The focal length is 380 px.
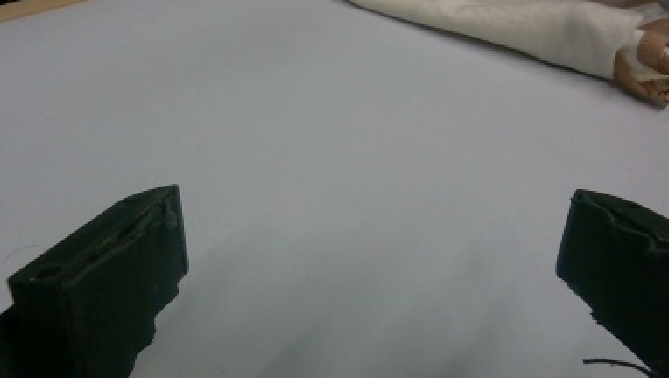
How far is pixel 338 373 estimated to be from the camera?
119mm

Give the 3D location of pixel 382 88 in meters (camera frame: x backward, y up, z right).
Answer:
(-0.224, 0.059, 0.028)

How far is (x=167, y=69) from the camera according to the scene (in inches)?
9.42

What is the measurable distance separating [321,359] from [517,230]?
0.094 metres

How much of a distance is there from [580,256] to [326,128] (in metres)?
0.139

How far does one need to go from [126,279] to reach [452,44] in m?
0.255

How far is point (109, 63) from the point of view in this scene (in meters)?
0.243

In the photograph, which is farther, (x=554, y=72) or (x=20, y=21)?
(x=20, y=21)

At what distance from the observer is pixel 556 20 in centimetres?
23.1

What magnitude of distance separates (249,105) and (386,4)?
0.505 ft

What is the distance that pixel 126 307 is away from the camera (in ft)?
0.218

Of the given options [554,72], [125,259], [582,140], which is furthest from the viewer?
[554,72]

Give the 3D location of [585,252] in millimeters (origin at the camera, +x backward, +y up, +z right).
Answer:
(-79, -13, 53)

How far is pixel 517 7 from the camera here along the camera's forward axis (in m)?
0.249

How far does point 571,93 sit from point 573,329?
0.495 feet

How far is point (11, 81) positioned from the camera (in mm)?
229

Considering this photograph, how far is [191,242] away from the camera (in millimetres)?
151

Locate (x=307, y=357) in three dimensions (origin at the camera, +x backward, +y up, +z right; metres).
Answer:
(-0.122, -0.054, -0.009)

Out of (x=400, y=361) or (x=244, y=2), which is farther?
(x=244, y=2)

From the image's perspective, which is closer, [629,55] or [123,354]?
[123,354]

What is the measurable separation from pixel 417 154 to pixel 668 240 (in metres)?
0.125

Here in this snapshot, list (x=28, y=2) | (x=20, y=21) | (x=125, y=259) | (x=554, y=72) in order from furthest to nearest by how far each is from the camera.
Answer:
(x=28, y=2) > (x=20, y=21) > (x=554, y=72) > (x=125, y=259)

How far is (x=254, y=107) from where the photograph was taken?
212mm
